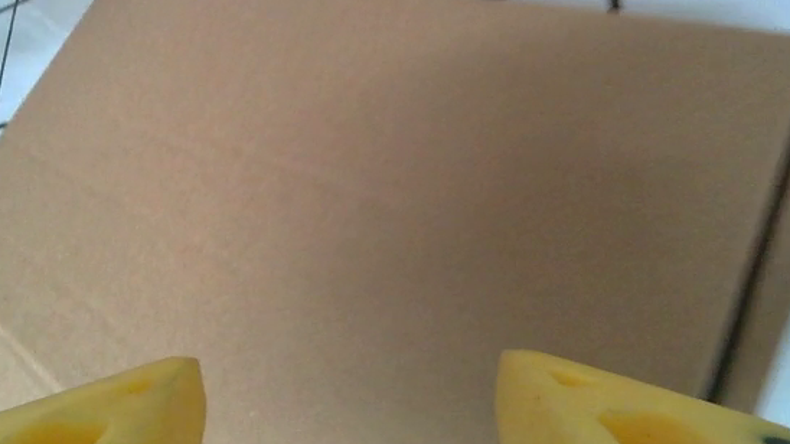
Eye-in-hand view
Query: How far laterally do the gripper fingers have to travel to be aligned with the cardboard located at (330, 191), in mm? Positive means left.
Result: +4
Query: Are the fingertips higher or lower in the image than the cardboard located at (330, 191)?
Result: lower
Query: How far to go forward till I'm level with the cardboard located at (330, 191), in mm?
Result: 82
